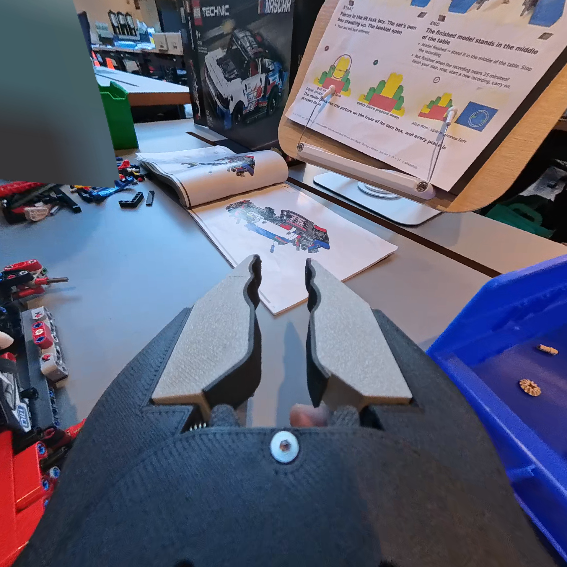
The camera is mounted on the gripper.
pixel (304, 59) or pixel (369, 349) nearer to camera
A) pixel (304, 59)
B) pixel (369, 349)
B
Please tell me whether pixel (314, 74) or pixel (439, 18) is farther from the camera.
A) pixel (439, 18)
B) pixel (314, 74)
B
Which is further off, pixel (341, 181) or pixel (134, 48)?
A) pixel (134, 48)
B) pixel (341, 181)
A
